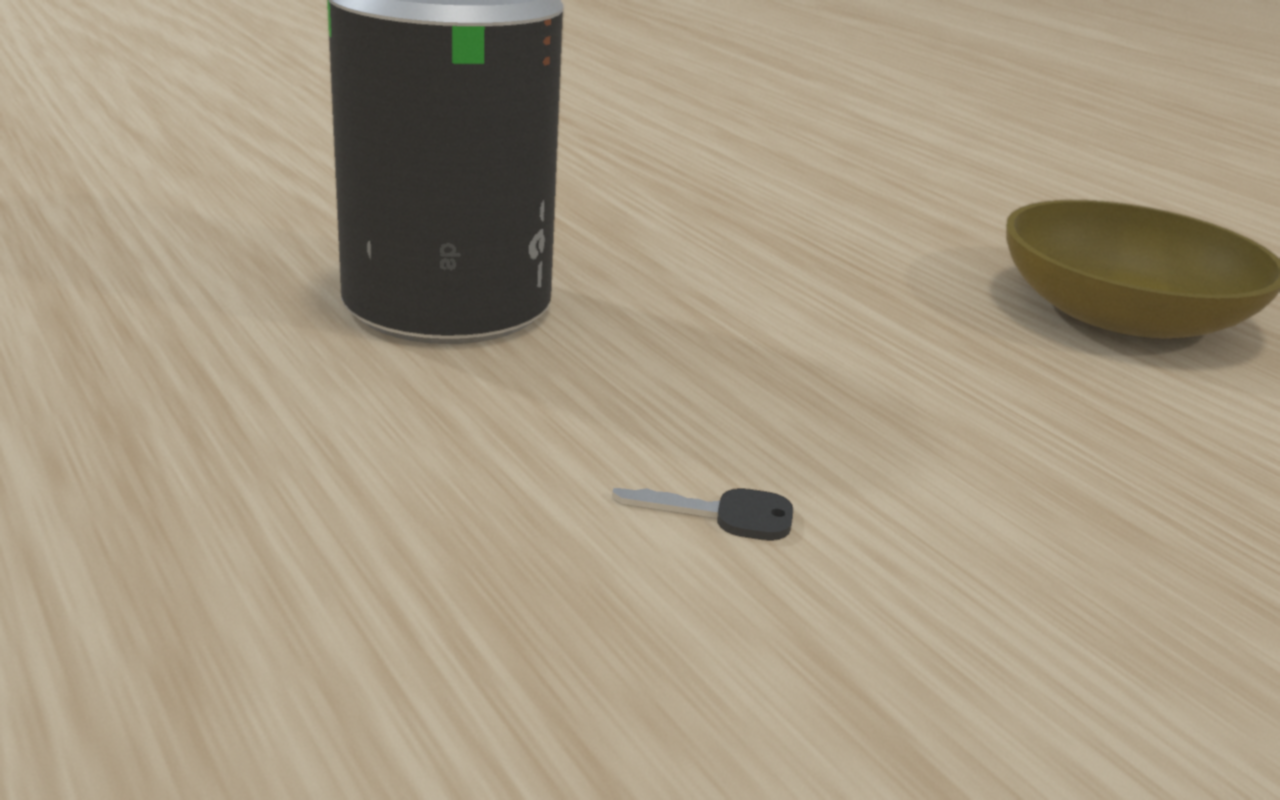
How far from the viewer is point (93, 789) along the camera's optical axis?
8.96 inches

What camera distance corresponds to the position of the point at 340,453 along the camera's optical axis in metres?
0.339

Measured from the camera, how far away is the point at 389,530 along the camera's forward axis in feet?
1.011

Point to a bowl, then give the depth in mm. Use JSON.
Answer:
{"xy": [1140, 261], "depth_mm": 498}

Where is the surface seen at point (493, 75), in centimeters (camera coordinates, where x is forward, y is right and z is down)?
(36.3, -4.4, -9.8)

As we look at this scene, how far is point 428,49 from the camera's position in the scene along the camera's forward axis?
0.355 meters

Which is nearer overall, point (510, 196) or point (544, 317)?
point (510, 196)

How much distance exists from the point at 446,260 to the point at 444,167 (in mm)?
31

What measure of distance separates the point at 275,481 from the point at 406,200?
103mm

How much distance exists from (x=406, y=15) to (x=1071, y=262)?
0.291m

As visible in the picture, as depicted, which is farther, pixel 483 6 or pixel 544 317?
pixel 544 317

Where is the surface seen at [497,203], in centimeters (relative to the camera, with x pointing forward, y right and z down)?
(38.3, -4.5, -6.2)

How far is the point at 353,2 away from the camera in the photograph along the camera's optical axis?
359 millimetres

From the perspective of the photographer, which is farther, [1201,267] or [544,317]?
[1201,267]

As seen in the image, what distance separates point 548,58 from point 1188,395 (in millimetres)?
242

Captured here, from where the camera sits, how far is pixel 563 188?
55.6 centimetres

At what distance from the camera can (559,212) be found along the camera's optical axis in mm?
527

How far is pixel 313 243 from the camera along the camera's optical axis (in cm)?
47.5
